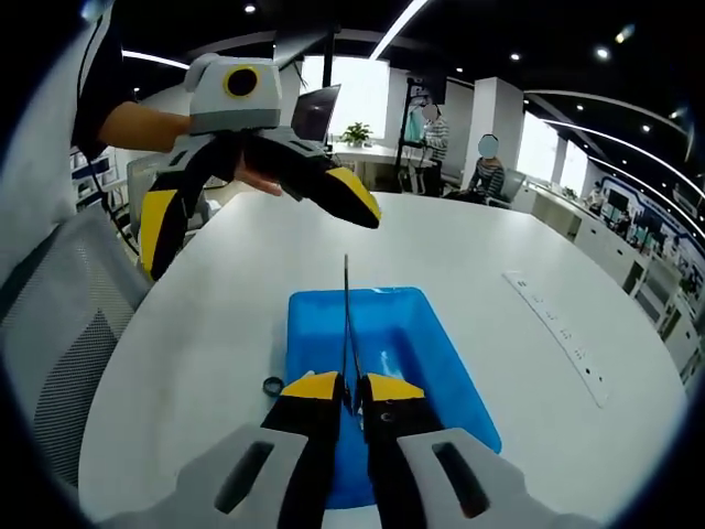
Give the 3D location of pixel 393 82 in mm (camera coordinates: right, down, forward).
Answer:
(728, -3436, 3207)

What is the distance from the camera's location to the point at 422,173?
217.1cm

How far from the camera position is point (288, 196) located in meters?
0.608

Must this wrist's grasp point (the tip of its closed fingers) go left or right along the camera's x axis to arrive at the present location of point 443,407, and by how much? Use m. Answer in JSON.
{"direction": "right", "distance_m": 0.066}

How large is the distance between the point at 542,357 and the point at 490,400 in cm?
11.1

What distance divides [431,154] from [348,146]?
1092 mm

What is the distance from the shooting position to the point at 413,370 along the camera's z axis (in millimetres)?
194

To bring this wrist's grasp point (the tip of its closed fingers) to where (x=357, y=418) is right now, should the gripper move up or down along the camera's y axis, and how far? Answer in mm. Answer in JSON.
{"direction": "down", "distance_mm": 53}

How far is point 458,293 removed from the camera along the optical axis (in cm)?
30.2

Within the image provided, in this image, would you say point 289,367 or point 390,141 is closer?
point 289,367

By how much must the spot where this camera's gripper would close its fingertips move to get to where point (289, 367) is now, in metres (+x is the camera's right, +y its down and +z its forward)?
(-0.046, 0.002, 0.012)

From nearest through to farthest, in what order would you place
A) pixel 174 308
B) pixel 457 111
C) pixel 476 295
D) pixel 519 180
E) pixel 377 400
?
pixel 377 400
pixel 174 308
pixel 476 295
pixel 519 180
pixel 457 111

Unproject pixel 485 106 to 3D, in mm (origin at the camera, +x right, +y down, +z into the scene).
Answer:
(2269, -2818, 2806)

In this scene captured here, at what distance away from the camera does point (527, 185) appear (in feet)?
7.085

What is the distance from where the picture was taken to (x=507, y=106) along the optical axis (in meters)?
2.569

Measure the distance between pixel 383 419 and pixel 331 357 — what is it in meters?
0.141

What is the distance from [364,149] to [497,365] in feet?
8.755

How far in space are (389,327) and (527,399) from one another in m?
0.172

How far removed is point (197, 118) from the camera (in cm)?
11.5

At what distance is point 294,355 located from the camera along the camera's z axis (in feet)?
0.494

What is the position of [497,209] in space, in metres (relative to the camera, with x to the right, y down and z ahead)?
(0.553, -0.229, 0.755)

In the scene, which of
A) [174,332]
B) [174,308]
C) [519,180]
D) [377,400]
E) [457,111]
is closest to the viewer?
[377,400]

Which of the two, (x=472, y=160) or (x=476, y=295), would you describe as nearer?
(x=476, y=295)

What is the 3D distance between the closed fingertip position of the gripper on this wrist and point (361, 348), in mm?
89

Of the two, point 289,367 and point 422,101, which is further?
point 422,101

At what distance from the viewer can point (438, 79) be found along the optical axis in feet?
3.936
